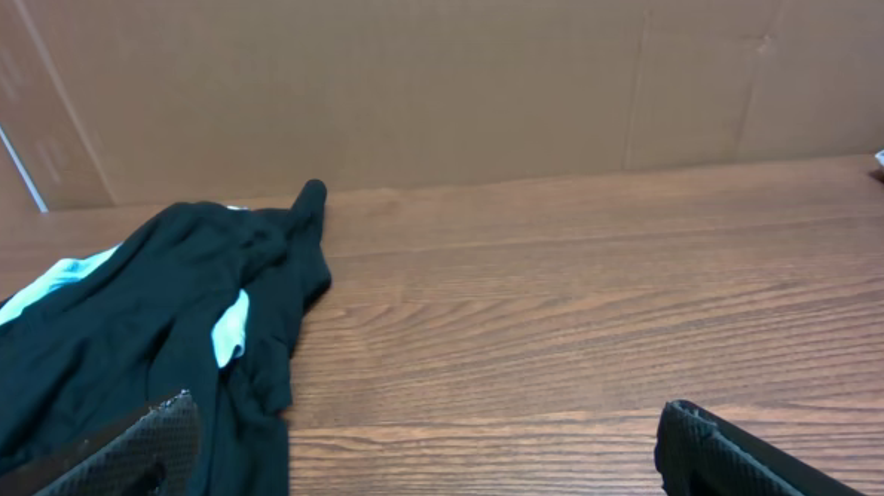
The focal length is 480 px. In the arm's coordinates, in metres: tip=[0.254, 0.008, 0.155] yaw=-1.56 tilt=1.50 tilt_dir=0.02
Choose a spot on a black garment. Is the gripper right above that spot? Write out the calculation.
Black garment: at (104, 348)
Spot straight below the gripper: below the image
Offset right in the image ≈ -0.224 m
Offset up in the image ≈ 0.174 m
Image right, in the arm's axes = (cos(yaw), sin(yaw)) = (cos(-1.56), sin(-1.56)) = (0.011, -1.000)
Image up, in the arm's axes = (-sin(yaw), cos(yaw)) = (1.000, 0.011)
Move = offset right × image right + offset up × image up = -0.224 × (0.011, -1.000) + 0.174 × (1.000, 0.011) = (0.172, 0.226) m
Goal = tip + move = (0.254, 0.008) + (0.172, 0.226) = (0.426, 0.234) m
Distance to move = √(0.172² + 0.226²) = 0.284 m
Lined up (within 0.02 m)? 0.284 ≥ 0.02, so no
